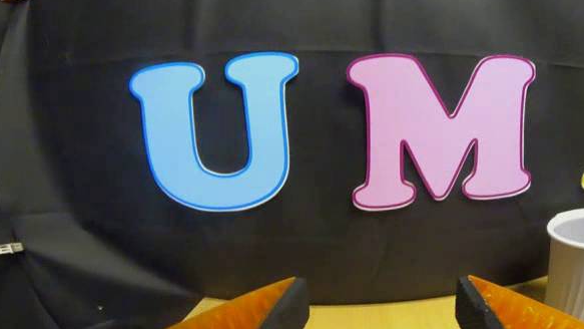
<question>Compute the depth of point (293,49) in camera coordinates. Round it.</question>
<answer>49 cm</answer>
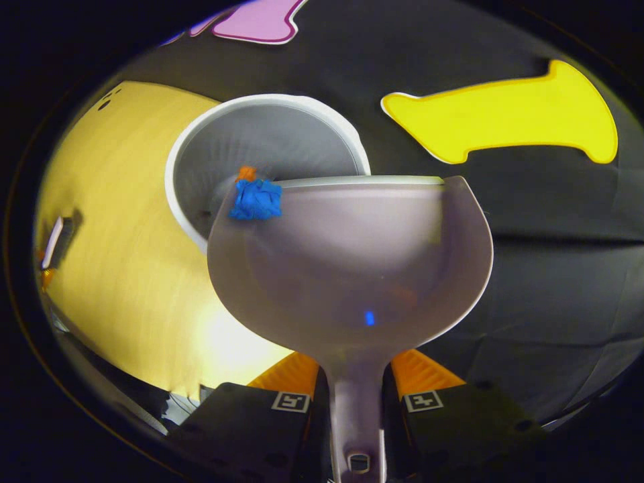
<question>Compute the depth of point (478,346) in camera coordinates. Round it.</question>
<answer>36 cm</answer>
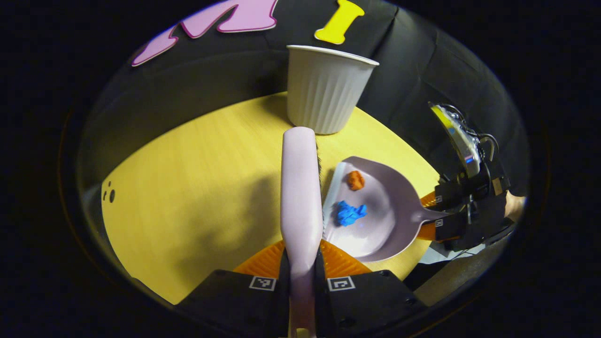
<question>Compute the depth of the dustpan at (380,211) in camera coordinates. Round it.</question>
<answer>25 cm</answer>
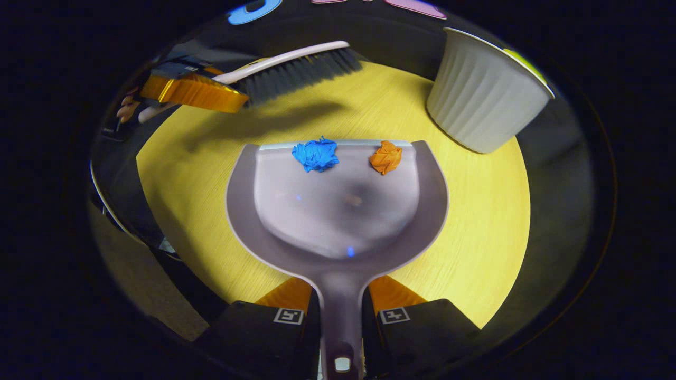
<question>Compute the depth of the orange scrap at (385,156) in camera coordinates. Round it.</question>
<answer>18 cm</answer>
